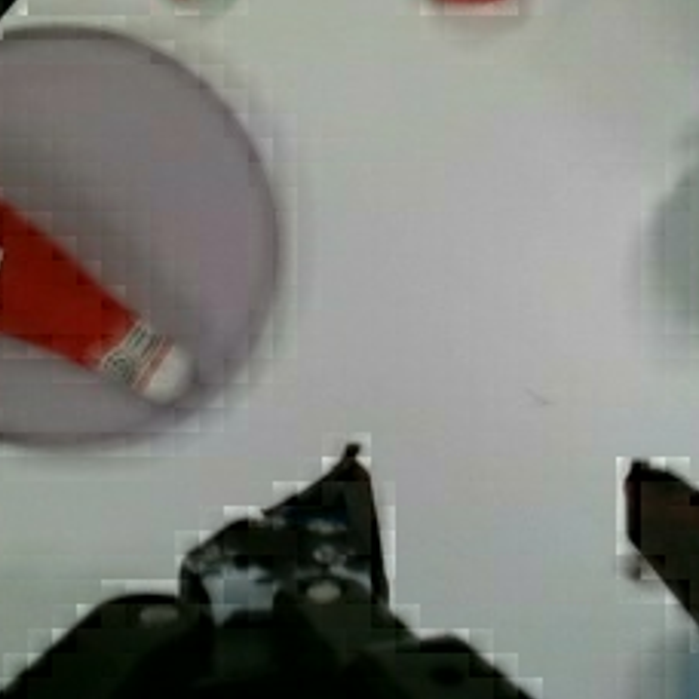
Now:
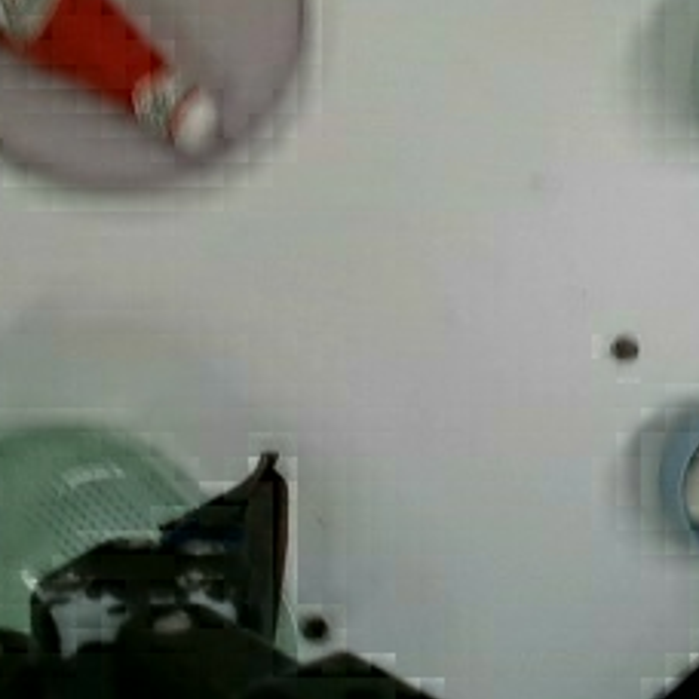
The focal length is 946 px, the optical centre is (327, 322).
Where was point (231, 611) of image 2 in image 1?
on the gripper
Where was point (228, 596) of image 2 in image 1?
on the gripper
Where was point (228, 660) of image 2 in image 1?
on the gripper
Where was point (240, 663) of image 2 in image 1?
on the gripper
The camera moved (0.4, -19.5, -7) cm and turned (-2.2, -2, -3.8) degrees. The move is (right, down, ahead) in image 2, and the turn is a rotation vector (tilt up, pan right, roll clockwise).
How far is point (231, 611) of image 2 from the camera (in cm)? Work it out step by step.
In image 1: it moves with the camera, so can't triangulate
Depth ≈ 10.8 cm
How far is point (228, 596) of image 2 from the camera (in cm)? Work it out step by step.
In image 1: it moves with the camera, so can't triangulate
Depth ≈ 11.0 cm
